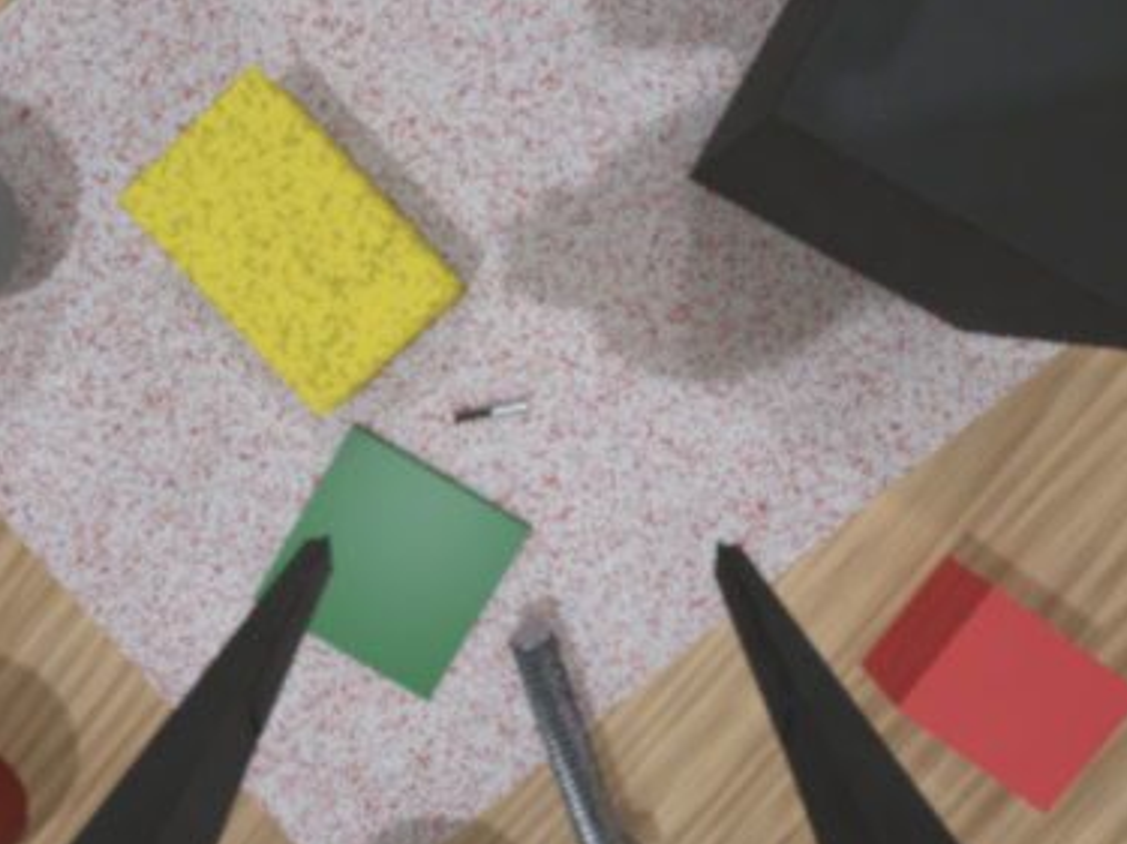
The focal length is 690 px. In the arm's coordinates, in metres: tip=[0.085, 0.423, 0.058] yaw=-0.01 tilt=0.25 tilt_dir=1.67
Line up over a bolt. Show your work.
Bolt: pixel (494, 409)
Spot straight below the gripper: (535, 413)
Offset right in the picture ≈ -0.014 m
Offset up in the picture ≈ 0.002 m
Picture right, in the arm's axes = (cos(yaw), sin(yaw)) = (cos(-0.01), sin(-0.01)) = (1.000, -0.010)
Picture up, in the arm's axes = (-sin(yaw), cos(yaw)) = (0.010, 1.000)
Move = offset right × picture right + offset up × picture up = -0.014 × (1.000, -0.010) + 0.002 × (0.010, 1.000) = (-0.014, 0.002) m
Target = tip + move = (0.085, 0.423) + (-0.014, 0.002) = (0.071, 0.425) m
Distance to move = √((-0.014)² + 0.002²) = 0.014 m
Already lined up (within 0.02 m)? 0.014 < 0.02, so yes
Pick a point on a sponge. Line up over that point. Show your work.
Sponge: pixel (293, 241)
Spot straight below the gripper: (535, 413)
Offset right in the picture ≈ -0.074 m
Offset up in the picture ≈ 0.056 m
Picture right, in the arm's axes = (cos(yaw), sin(yaw)) = (cos(-0.01), sin(-0.01)) = (1.000, -0.010)
Picture up, in the arm's axes = (-sin(yaw), cos(yaw)) = (0.010, 1.000)
Move = offset right × picture right + offset up × picture up = -0.074 × (1.000, -0.010) + 0.056 × (0.010, 1.000) = (-0.073, 0.057) m
Target = tip + move = (0.085, 0.423) + (-0.073, 0.057) = (0.012, 0.480) m
Distance to move = √((-0.073)² + 0.057²) = 0.093 m
Already lined up (within 0.02 m)? 0.093 ≥ 0.02, so no
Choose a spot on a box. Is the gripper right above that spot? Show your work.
Box: pixel (1017, 79)
Spot straight below the gripper: (535, 413)
Offset right in the picture ≈ 0.101 m
Offset up in the picture ≈ 0.089 m
Picture right, in the arm's axes = (cos(yaw), sin(yaw)) = (cos(-0.01), sin(-0.01)) = (1.000, -0.010)
Picture up, in the arm's axes = (-sin(yaw), cos(yaw)) = (0.010, 1.000)
Move = offset right × picture right + offset up × picture up = 0.101 × (1.000, -0.010) + 0.089 × (0.010, 1.000) = (0.102, 0.088) m
Target = tip + move = (0.085, 0.423) + (0.102, 0.088) = (0.187, 0.511) m
Distance to move = √(0.102² + 0.088²) = 0.135 m
Lined up (within 0.02 m)? 0.135 ≥ 0.02, so no
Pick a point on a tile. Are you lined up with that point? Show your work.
Tile: pixel (401, 560)
Spot straight below the gripper: (535, 413)
Offset right in the picture ≈ -0.045 m
Offset up in the picture ≈ -0.052 m
Picture right, in the arm's axes = (cos(yaw), sin(yaw)) = (cos(-0.01), sin(-0.01)) = (1.000, -0.010)
Picture up, in the arm's axes = (-sin(yaw), cos(yaw)) = (0.010, 1.000)
Move = offset right × picture right + offset up × picture up = -0.045 × (1.000, -0.010) + (-0.052) × (0.010, 1.000) = (-0.046, -0.052) m
Target = tip + move = (0.085, 0.423) + (-0.046, -0.052) = (0.039, 0.371) m
Distance to move = √((-0.046)² + (-0.052)²) = 0.069 m
Lined up (within 0.02 m)? 0.069 ≥ 0.02, so no
